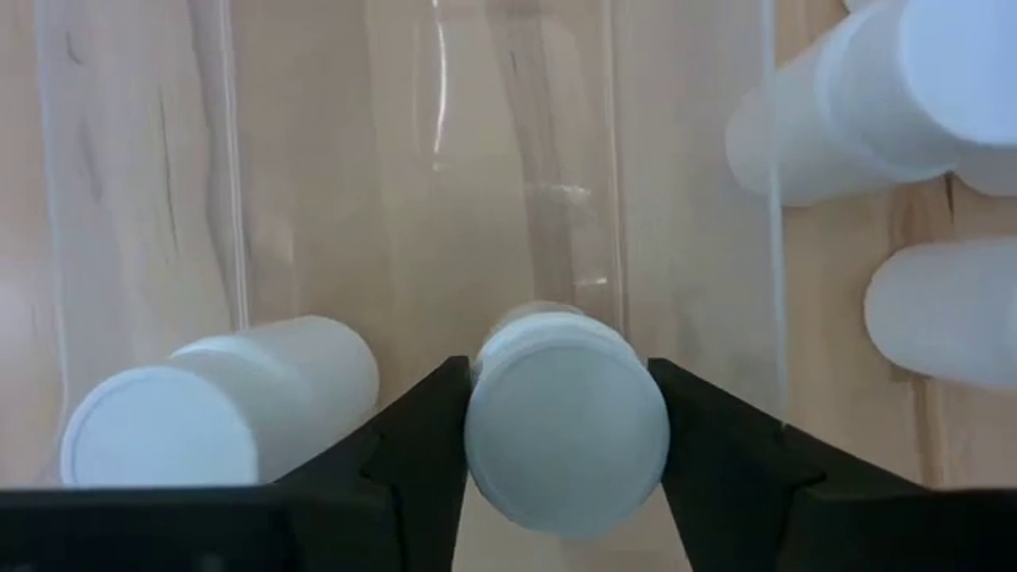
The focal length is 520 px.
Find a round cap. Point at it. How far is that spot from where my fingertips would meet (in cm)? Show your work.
Where the fingertips would meet: pixel (561, 379), depth ≈ 11.0 cm
Round cap: pixel (156, 434), depth ≈ 8.0 cm
Ahead = object depth - fingertip depth = 8.0 - 11.0 = -3.0 cm
Right of the fingertips ≈ -6.6 cm
Down from the fingertips ≈ 0.4 cm
Total distance = sqrt(ahead^2 + right^2 + down^2) = sqrt((-3.0)^2 + (-6.6)^2 + 0.4^2) = 7.3 cm
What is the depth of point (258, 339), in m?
0.108
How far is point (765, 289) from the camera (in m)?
0.157
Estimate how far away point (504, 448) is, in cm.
8.7
